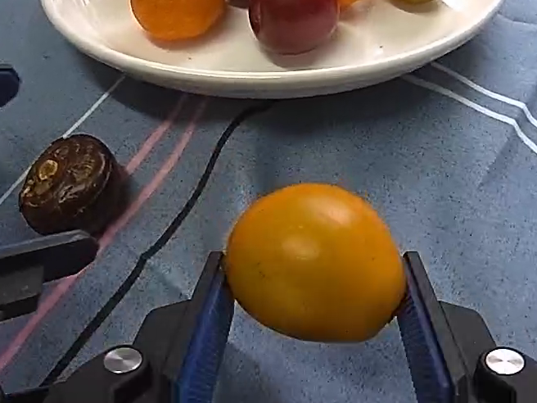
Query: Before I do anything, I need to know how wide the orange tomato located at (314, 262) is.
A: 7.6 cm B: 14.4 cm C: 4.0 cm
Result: C
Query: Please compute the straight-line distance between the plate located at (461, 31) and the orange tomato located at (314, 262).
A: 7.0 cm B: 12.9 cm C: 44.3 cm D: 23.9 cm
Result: B
